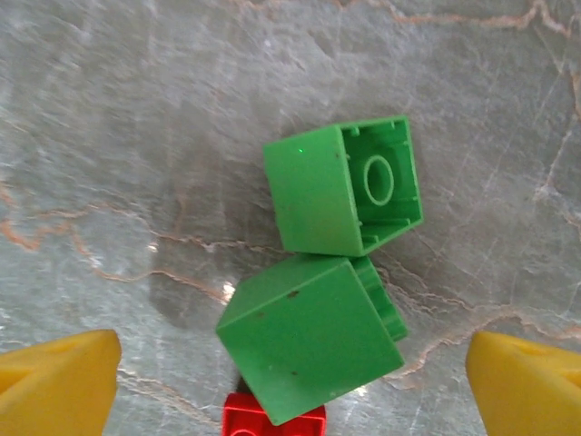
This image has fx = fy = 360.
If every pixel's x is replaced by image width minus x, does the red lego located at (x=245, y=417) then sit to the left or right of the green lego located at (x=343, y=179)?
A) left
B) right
B
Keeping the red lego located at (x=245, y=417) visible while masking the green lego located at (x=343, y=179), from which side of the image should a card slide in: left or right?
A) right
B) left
A
